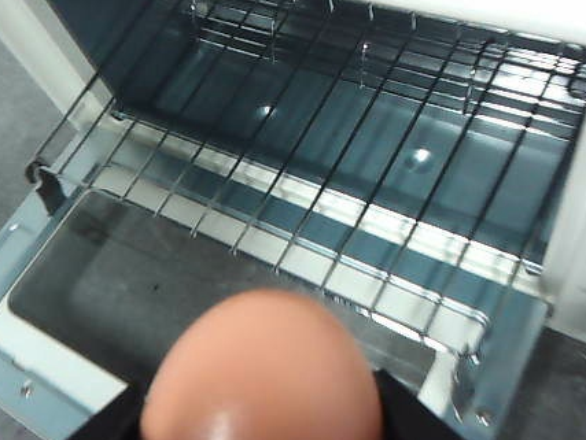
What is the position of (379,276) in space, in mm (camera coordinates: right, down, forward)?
(46, 30, 329)

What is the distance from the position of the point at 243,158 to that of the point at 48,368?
0.172 m

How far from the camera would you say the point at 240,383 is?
9.5cm

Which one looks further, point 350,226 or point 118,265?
point 118,265

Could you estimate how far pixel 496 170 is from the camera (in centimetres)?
34.6

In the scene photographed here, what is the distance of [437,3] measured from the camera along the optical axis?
6.24 inches

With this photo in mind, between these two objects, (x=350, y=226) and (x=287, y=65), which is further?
(x=287, y=65)

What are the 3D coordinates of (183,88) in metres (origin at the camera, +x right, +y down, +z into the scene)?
(-0.074, -0.089, 0.417)

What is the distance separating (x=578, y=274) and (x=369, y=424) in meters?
0.164

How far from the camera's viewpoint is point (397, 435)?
0.314 feet

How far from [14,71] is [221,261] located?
10.42 inches

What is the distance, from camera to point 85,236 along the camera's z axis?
1.311ft

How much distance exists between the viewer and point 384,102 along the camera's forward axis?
0.382 meters

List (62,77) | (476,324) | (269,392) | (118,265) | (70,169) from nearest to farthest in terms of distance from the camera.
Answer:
1. (269,392)
2. (476,324)
3. (62,77)
4. (118,265)
5. (70,169)

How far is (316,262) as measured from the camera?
13.57 inches

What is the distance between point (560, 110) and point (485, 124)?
3.8 centimetres

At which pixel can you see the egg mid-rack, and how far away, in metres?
(354, 184), 0.361 metres

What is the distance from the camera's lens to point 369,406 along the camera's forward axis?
0.101 metres
